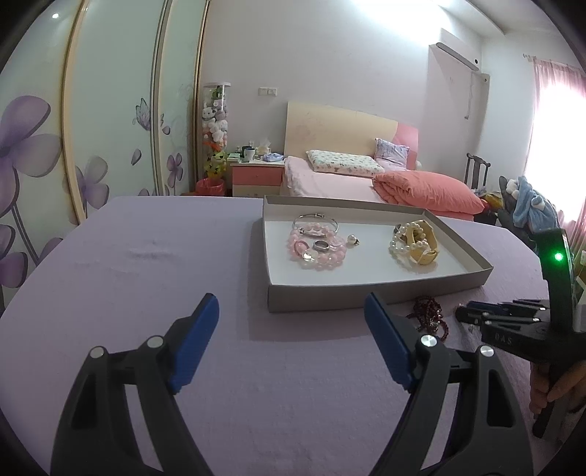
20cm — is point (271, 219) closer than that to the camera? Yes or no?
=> no
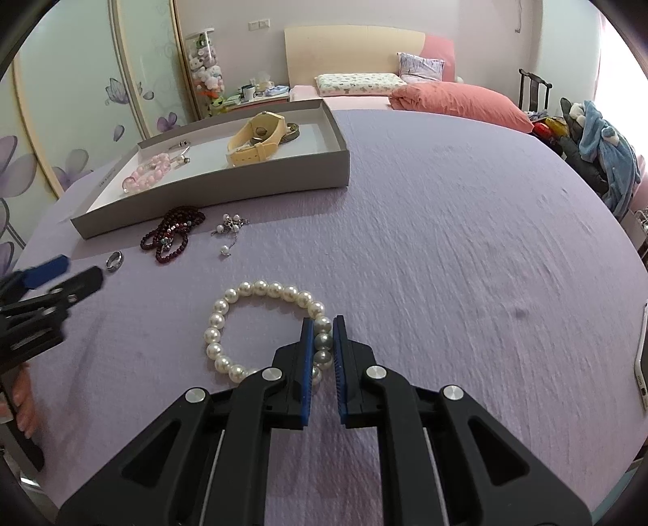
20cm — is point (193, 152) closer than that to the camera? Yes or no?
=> no
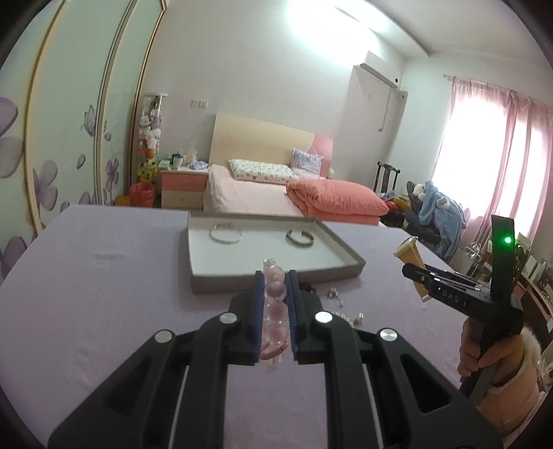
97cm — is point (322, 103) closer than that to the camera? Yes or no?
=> no
